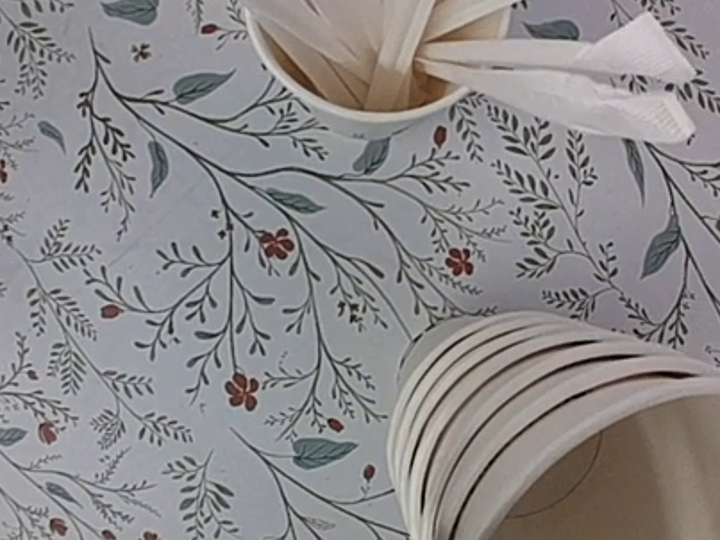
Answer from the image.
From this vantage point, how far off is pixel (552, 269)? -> 301 millimeters.
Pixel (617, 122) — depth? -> About 87 millimeters.
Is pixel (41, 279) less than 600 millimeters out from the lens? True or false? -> true
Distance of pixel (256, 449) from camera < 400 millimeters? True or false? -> true
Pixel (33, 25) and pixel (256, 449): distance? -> It comes to 261 millimeters.
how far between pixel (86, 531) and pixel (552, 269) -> Around 294 millimeters.
